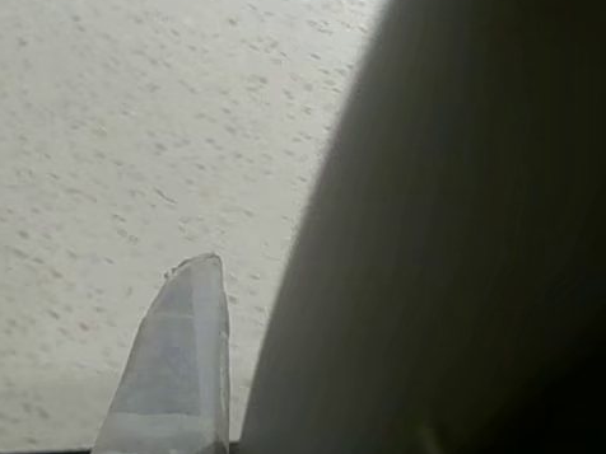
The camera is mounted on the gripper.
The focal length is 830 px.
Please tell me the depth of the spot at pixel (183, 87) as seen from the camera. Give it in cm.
Around 37 cm
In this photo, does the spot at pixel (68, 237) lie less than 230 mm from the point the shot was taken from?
No
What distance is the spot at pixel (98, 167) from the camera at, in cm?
Around 33 cm
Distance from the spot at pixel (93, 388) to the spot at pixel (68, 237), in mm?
Around 66 mm
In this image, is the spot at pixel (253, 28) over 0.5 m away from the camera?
No
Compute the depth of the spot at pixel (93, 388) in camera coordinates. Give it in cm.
Around 28 cm
